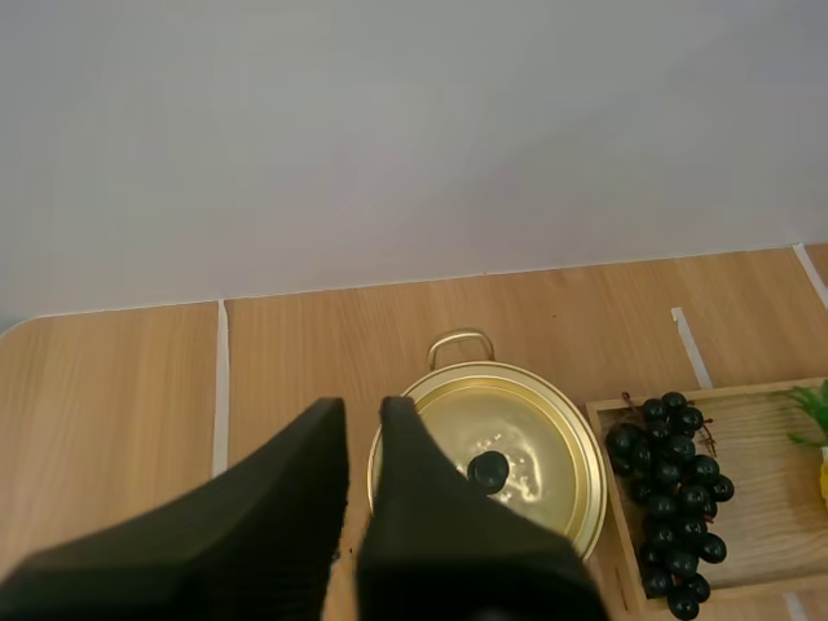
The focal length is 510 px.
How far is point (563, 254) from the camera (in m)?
0.504
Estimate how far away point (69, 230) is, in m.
0.374
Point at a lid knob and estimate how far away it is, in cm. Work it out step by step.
Pixel: (489, 466)
Edges: (476, 456), (504, 485)
Size in the image = sqrt((504 - 476)^2 + (485 - 456)^2) = 40 px
Real size: about 2.7 cm
Depth = focal length * real size / size in the image = 510 * 2.7 / 40 = 34.4 cm
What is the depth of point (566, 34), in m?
0.282
